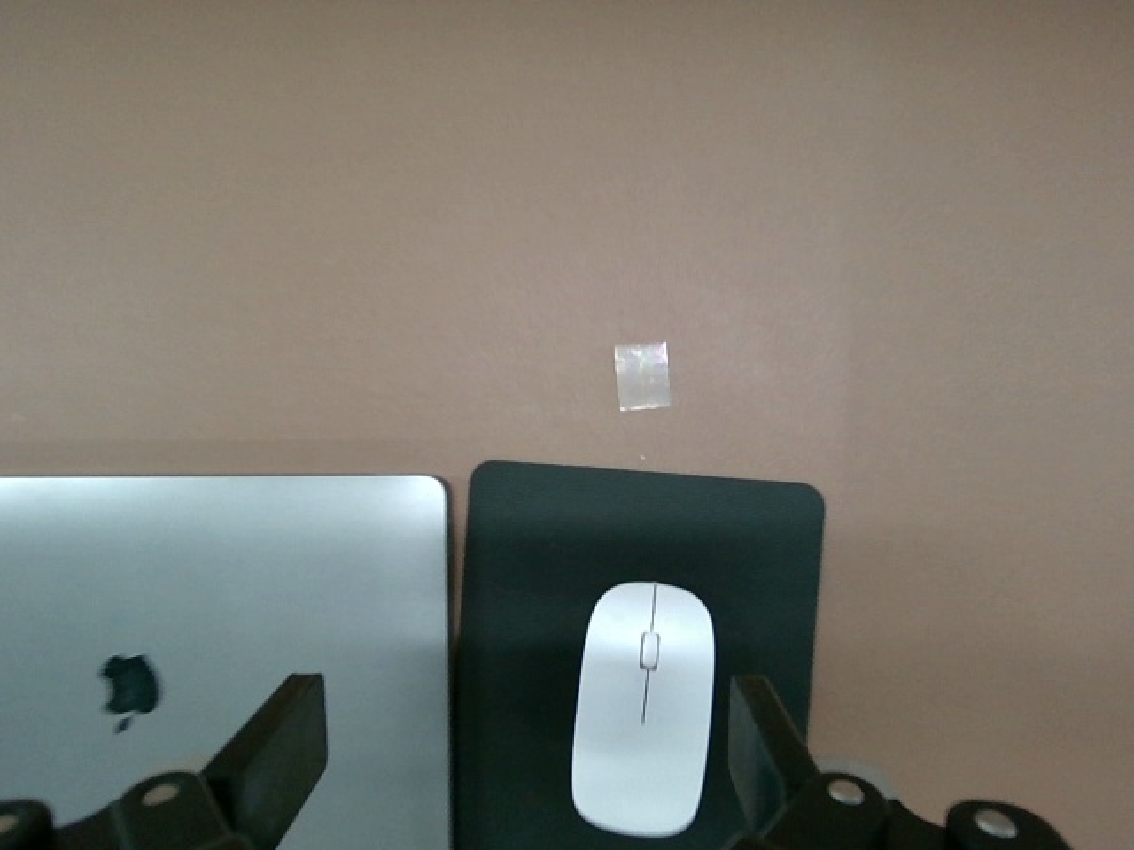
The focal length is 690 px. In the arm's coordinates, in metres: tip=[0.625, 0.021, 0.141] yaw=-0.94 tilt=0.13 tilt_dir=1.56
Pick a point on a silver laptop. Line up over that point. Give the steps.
Silver laptop: at (163, 601)
Where the gripper would land: (585, 564)
Offset right in the picture: about -0.199 m
Offset up in the picture: about -0.016 m
Picture right, in the arm's axes = (cos(yaw), sin(yaw)) = (cos(-0.94), sin(-0.94)) = (0.590, -0.808)
Picture up, in the arm's axes = (-sin(yaw), cos(yaw)) = (0.808, 0.590)
Move = offset right * picture right + offset up * picture up = -0.199 * (0.590, -0.808) + (-0.016) * (0.808, 0.590) = (-0.130, 0.151) m
New position = tip + move = (0.625, 0.021) + (-0.130, 0.151) = (0.495, 0.172) m
Distance to move = sqrt((-0.130)^2 + 0.151^2) = 0.199 m
Lined up to begin with (within 0.02 m)? 0.199 >= 0.02, so no
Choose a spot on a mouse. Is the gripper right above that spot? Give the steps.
Mouse: at (644, 707)
Where the gripper would land: (585, 564)
Offset right in the picture: about 0.026 m
Offset up in the picture: about -0.065 m
Picture right, in the arm's axes = (cos(yaw), sin(yaw)) = (cos(-0.94), sin(-0.94)) = (0.590, -0.808)
Picture up, in the arm's axes = (-sin(yaw), cos(yaw)) = (0.808, 0.590)
Move = offset right * picture right + offset up * picture up = 0.026 * (0.590, -0.808) + (-0.065) * (0.808, 0.590) = (-0.037, -0.059) m
New position = tip + move = (0.625, 0.021) + (-0.037, -0.059) = (0.588, -0.038) m
Distance to move = sqrt((-0.037)^2 + (-0.059)^2) = 0.070 m
Lined up (within 0.02 m)? 0.070 >= 0.02, so no
